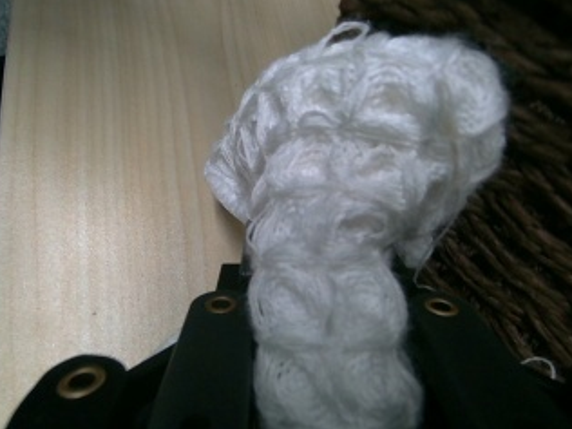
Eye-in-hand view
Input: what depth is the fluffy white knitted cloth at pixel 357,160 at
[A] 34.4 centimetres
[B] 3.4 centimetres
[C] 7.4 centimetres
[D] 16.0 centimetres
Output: C
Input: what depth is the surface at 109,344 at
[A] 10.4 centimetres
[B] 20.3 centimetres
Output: A
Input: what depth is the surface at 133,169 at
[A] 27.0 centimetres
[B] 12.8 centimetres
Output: B
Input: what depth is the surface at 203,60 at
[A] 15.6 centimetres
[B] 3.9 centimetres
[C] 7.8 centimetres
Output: A
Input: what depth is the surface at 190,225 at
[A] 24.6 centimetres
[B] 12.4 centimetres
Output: B
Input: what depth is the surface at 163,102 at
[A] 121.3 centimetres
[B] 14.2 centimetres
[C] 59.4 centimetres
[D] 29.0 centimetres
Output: B
